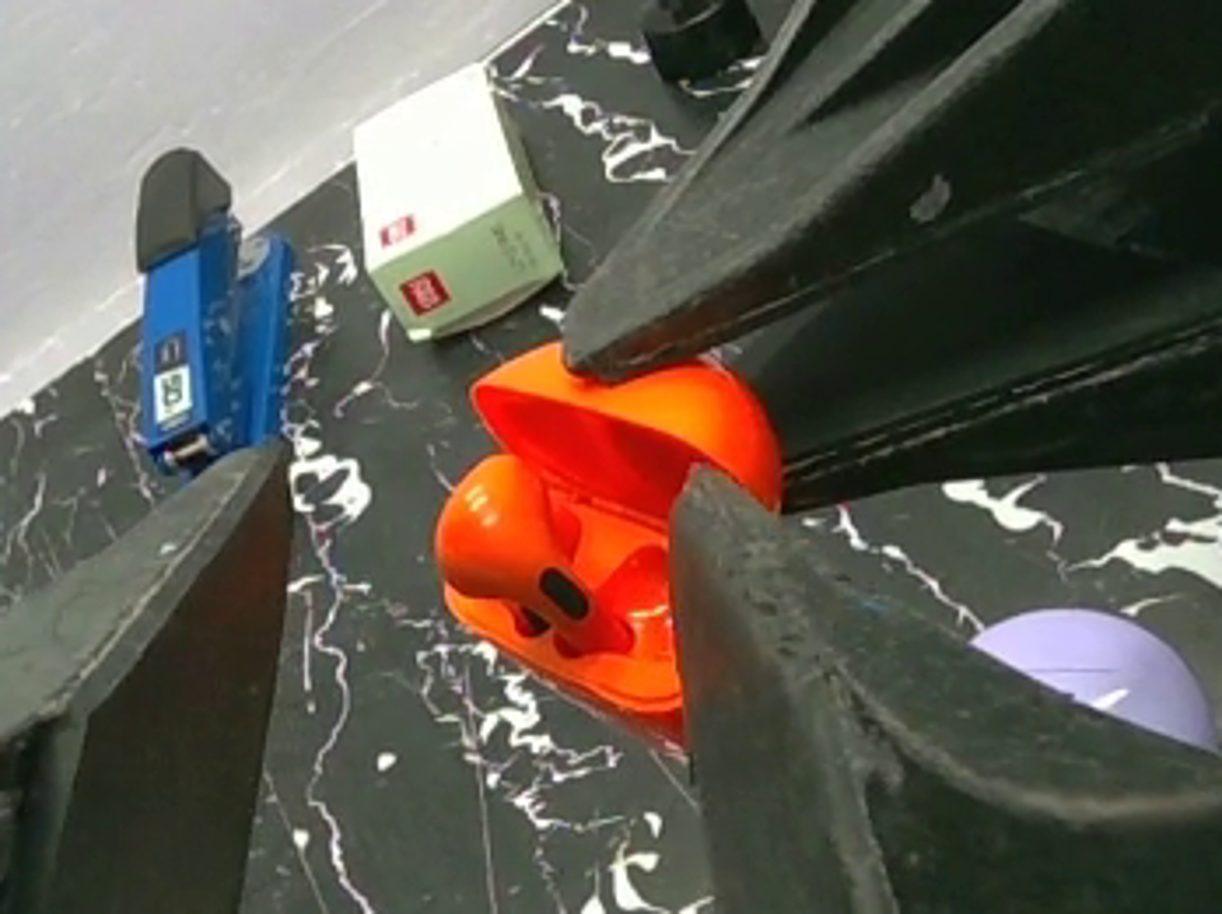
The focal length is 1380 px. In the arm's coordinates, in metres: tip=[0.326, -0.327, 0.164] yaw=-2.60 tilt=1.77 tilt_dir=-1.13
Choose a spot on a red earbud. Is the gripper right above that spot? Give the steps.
Red earbud: at (509, 534)
Going straight down, the gripper lands at: (518, 566)
Offset right in the image ≈ 0.000 m
Offset up in the image ≈ 0.002 m
Image right, in the arm's axes = (cos(yaw), sin(yaw)) = (cos(-2.60), sin(-2.60)) = (-0.857, -0.516)
Image up, in the arm's axes = (-sin(yaw), cos(yaw)) = (0.516, -0.857)
Move = offset right · image right + offset up · image up = 0.000 · (-0.857, -0.516) + 0.002 · (0.516, -0.857) = (0.001, -0.002) m
Goal = tip + move = (0.326, -0.327) + (0.001, -0.002) = (0.327, -0.329) m
Length of the move = √(0.001² + (-0.002)²) = 0.002 m
Lined up (within 0.02 m)? 0.002 < 0.02, so yes
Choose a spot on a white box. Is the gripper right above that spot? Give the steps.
White box: at (456, 229)
Going straight down, the gripper lands at: (518, 566)
Offset right in the image ≈ -0.064 m
Offset up in the image ≈ 0.251 m
Image right, in the arm's axes = (cos(yaw), sin(yaw)) = (cos(-2.60), sin(-2.60)) = (-0.857, -0.516)
Image up, in the arm's axes = (-sin(yaw), cos(yaw)) = (0.516, -0.857)
Move = offset right · image right + offset up · image up = -0.064 · (-0.857, -0.516) + 0.251 · (0.516, -0.857) = (0.184, -0.182) m
Goal = tip + move = (0.326, -0.327) + (0.184, -0.182) = (0.510, -0.509) m
Length of the move = √(0.184² + (-0.182)²) = 0.259 m
Lined up (within 0.02 m)? 0.259 ≥ 0.02, so no
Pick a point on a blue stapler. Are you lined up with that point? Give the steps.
Blue stapler: at (215, 288)
Going straight down, the gripper lands at: (518, 566)
Offset right in the image ≈ -0.161 m
Offset up in the image ≈ 0.283 m
Image right, in the arm's axes = (cos(yaw), sin(yaw)) = (cos(-2.60), sin(-2.60)) = (-0.857, -0.516)
Image up, in the arm's axes = (-sin(yaw), cos(yaw)) = (0.516, -0.857)
Move = offset right · image right + offset up · image up = -0.161 · (-0.857, -0.516) + 0.283 · (0.516, -0.857) = (0.284, -0.159) m
Goal = tip + move = (0.326, -0.327) + (0.284, -0.159) = (0.610, -0.486) m
Length of the move = √(0.284² + (-0.159)²) = 0.325 m
Lined up (within 0.02 m)? 0.325 ≥ 0.02, so no
